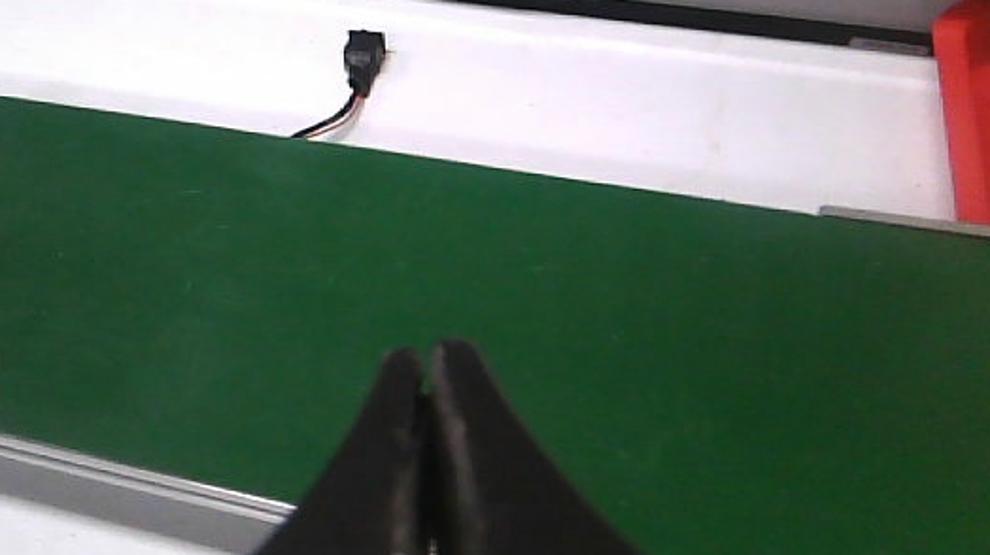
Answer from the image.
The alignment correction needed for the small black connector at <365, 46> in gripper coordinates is 3.6 centimeters left and 4.6 centimeters down.
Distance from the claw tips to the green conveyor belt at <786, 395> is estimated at 22.4 centimeters.
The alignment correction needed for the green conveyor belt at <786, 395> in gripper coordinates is 11.4 centimeters right and 10.6 centimeters down.
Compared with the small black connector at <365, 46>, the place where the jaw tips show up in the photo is lower.
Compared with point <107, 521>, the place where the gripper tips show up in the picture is higher.
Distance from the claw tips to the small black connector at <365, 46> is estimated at 40.2 centimeters.
